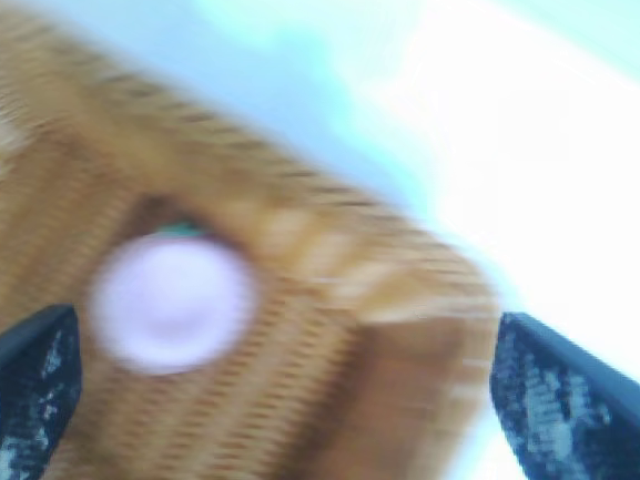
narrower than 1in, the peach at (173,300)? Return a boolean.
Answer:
false
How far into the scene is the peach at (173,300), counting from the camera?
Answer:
0.260m or so.
